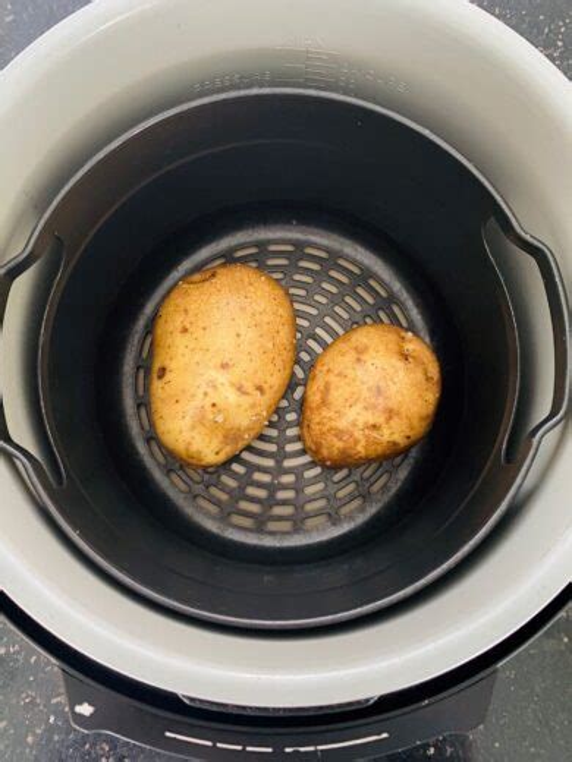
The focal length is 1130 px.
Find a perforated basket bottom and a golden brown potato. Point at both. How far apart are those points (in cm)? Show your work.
Perforated basket bottom: pixel (279, 453), depth ≈ 64.9 cm
Golden brown potato: pixel (219, 362), depth ≈ 58.5 cm
Gap in the image plane ≈ 6.0 cm
Depth gap = 64.9 - 58.5 = 6.4 cm
Total distance = sqrt(gap in the image plane^2 + depth gap^2) = sqrt(6.0^2 + 6.4^2) = 8.8 cm
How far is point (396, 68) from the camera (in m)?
0.557
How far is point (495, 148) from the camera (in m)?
0.568
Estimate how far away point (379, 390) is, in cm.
59.2
